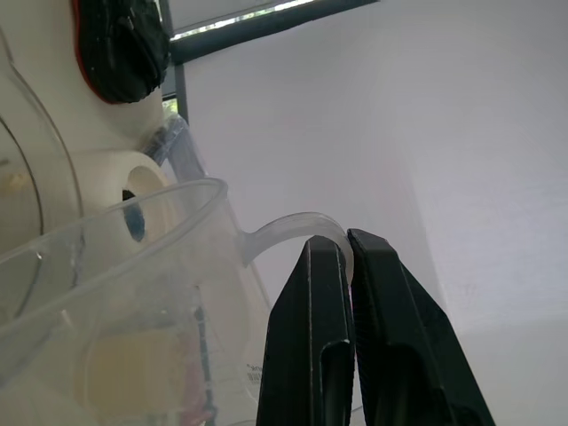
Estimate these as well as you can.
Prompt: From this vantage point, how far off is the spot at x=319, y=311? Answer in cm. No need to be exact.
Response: Its depth is about 6 centimetres.

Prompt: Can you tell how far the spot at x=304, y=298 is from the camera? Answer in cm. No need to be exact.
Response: About 7 centimetres.

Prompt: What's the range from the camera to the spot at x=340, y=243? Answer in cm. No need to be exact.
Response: Maybe 9 centimetres.

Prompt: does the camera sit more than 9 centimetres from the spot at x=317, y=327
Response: No

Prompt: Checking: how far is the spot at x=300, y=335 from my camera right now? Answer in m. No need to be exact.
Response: About 0.06 metres.

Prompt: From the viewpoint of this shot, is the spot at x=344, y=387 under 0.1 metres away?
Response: Yes

